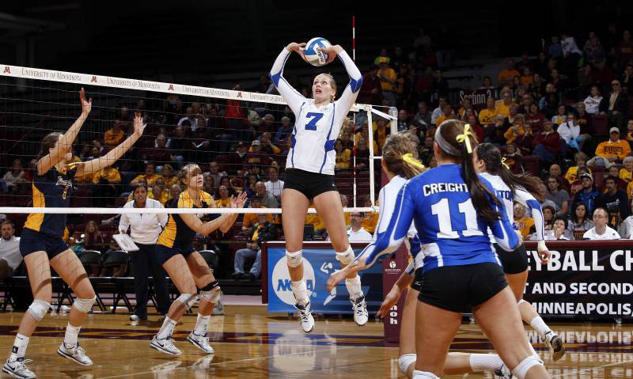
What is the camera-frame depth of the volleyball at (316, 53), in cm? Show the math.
Edge pixels: (316, 37), (317, 66)
Physical span across the view: about 26.5 cm
Span in pixels = sqrt((317 - 316)^2 + (66 - 37)^2) = 29 px
Focal length: about 870 px
Depth = focal length * physical span / span in pixels = 870 * 26.5 / 29 = 795.0 cm
